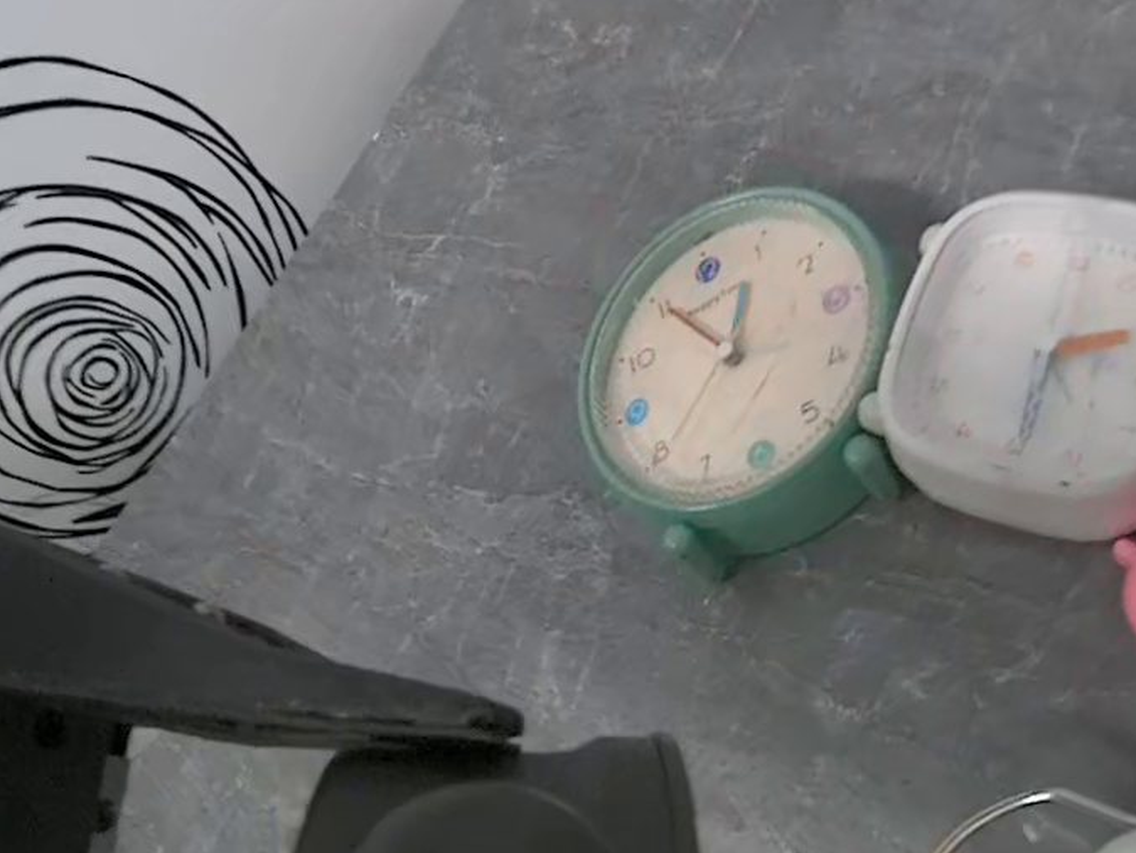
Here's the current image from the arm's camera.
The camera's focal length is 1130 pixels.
If the camera swivels sideways, in which direction, left or right, does the white rounded-square clock located at [1057, 353] get centred before it is lost?
A. right
B. left
-> A
Splitting the picture with one vertical line so the white rounded-square clock located at [1057, 353] and the green round clock located at [732, 353] land on different sides, which side gets the white rounded-square clock located at [1057, 353]: right or left?
A. left
B. right
-> B
